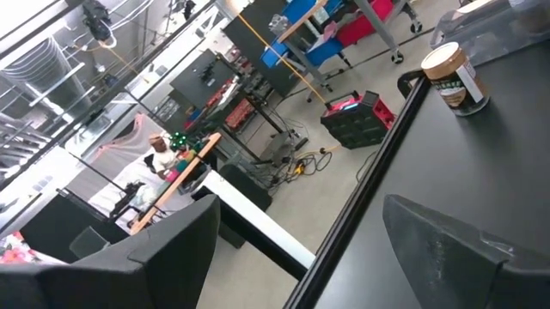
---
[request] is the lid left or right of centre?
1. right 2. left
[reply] 1
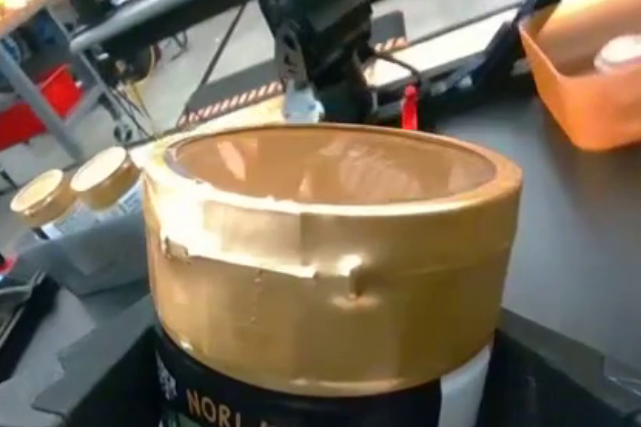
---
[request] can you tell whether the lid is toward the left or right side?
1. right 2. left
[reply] 2
